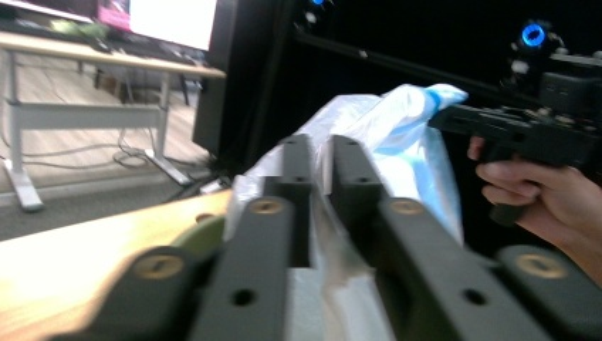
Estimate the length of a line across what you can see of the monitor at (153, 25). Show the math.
Physical size: about 52.8 cm
Edge pixels: (110, 25), (212, 25)
Apparent size = 212 - 110 = 102 px
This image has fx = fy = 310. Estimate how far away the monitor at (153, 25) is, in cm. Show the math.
Distance = focal length * physical size / apparent size = 310 * 52.8 / 102 = 160.5 cm
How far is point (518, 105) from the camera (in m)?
1.015
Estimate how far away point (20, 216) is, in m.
1.326
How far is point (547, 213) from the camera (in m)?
0.290
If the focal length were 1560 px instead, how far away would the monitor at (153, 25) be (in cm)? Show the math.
Distance = focal length * physical size / apparent size = 1560 * 52.8 / 102 = 807.5 cm
